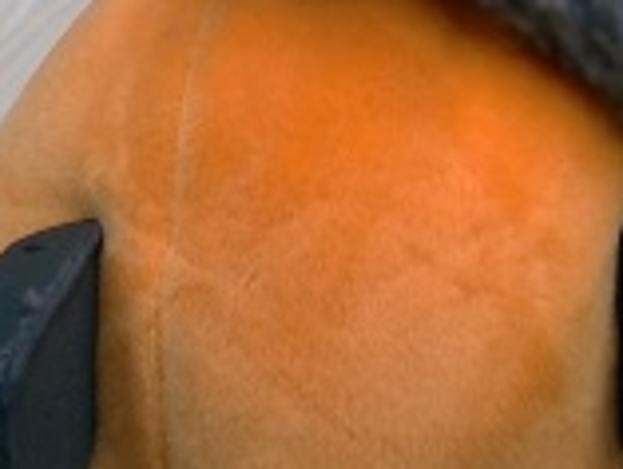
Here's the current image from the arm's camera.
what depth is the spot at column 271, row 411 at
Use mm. 81 millimeters.
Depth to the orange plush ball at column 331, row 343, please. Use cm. 8.5 centimeters.
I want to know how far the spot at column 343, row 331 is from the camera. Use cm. 8.4 centimeters.
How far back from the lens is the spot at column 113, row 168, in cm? 8.8 centimeters.
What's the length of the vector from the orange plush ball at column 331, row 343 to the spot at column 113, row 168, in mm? 29 millimeters.
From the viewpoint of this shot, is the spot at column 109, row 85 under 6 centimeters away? Nope.
